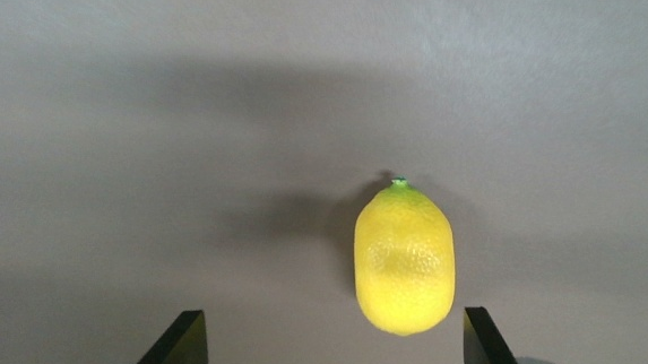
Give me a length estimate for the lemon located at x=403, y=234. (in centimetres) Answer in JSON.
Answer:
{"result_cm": 8.9}
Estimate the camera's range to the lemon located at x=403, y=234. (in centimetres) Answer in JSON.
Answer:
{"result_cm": 23.1}
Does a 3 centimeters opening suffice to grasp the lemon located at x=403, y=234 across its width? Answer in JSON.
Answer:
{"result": false}
